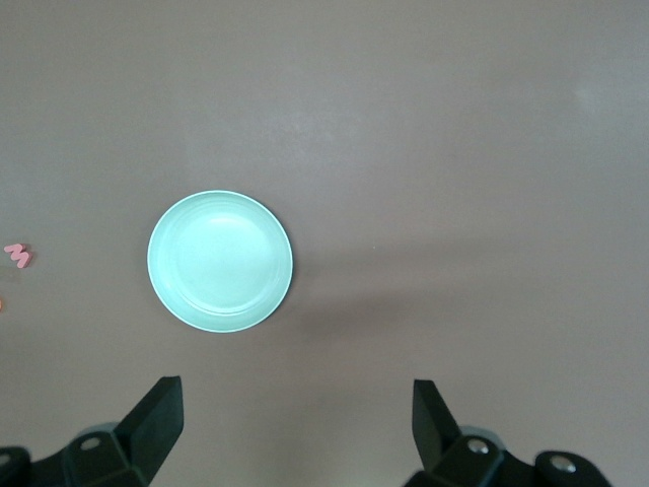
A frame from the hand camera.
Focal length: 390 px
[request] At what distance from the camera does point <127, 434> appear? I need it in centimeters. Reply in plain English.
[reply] The camera sees point <127, 434> at a depth of 11.3 centimetres.
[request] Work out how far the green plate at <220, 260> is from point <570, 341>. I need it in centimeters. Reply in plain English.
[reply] The distance from the green plate at <220, 260> to point <570, 341> is 53.1 centimetres.
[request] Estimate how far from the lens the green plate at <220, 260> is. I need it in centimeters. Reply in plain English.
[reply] In camera coordinates, the green plate at <220, 260> has a depth of 56.0 centimetres.
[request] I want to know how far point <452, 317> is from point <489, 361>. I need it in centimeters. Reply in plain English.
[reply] The Euclidean distance from point <452, 317> to point <489, 361> measures 9.1 centimetres.
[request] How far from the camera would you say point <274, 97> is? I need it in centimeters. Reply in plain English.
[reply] In camera coordinates, point <274, 97> has a depth of 53.5 centimetres.
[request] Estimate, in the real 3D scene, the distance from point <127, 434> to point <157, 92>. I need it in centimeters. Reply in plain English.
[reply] In the real scene, point <127, 434> and point <157, 92> are separated by 52.5 centimetres, point to point.
